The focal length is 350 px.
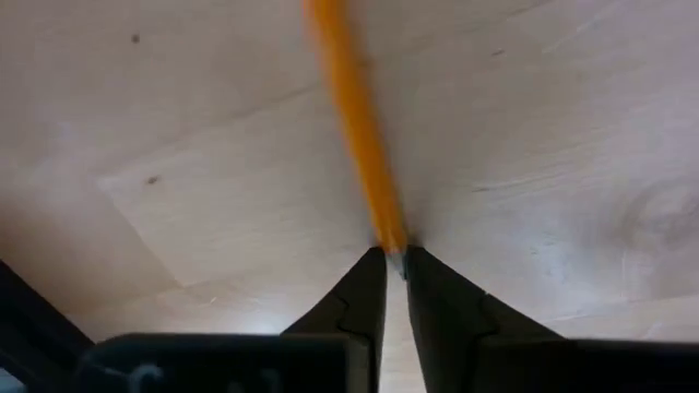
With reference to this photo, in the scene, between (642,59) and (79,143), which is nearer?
(642,59)

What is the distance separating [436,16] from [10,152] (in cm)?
12.0

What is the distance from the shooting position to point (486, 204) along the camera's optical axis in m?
0.084

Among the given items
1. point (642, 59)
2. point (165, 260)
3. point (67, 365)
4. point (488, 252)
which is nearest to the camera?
point (642, 59)

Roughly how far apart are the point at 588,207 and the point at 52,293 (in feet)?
0.583

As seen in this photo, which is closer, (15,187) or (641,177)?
(641,177)

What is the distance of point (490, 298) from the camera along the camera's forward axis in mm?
70

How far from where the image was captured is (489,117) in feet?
0.242

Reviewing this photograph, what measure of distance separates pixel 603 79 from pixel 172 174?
103mm

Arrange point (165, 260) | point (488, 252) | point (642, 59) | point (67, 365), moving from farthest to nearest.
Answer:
point (67, 365), point (165, 260), point (488, 252), point (642, 59)

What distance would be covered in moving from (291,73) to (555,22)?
52 millimetres

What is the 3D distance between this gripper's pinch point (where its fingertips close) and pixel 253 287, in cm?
4.2

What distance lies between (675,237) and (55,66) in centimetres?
15.5

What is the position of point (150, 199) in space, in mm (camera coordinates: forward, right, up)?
(101, -58, 0)

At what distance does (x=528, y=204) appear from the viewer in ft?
0.281

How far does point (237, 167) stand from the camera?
8.9 cm

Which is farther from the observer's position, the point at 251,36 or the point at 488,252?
the point at 488,252

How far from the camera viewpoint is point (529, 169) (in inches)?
3.19

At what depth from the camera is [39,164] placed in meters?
0.100

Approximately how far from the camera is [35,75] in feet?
0.282

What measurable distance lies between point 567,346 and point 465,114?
5.1cm

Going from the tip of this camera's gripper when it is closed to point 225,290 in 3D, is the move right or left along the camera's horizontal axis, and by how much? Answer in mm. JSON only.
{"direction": "left", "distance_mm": 52}

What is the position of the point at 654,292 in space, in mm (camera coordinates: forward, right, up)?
(94, 81, -25)

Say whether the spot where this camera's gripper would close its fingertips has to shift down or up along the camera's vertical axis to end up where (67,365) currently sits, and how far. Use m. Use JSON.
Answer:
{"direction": "down", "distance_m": 0.045}

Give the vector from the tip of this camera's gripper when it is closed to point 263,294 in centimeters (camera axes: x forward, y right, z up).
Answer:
(0.3, -3.8, -1.1)

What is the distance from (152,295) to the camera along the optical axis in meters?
0.123

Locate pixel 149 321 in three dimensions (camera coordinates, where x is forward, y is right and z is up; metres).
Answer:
(0.132, -0.076, -0.046)
